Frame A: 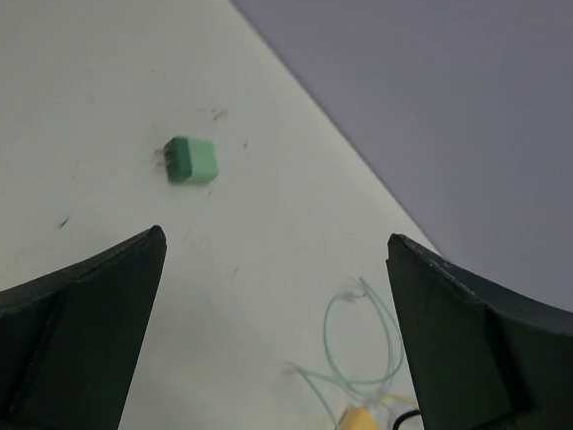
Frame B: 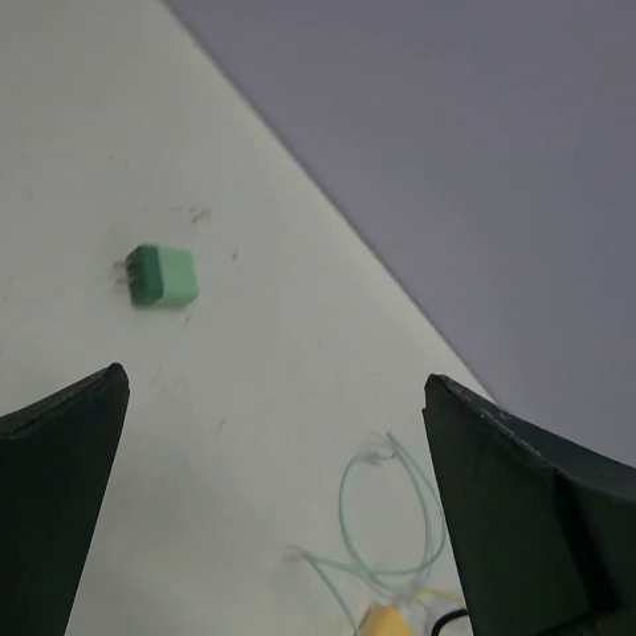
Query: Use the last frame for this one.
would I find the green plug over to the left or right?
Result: left
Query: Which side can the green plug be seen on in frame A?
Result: left
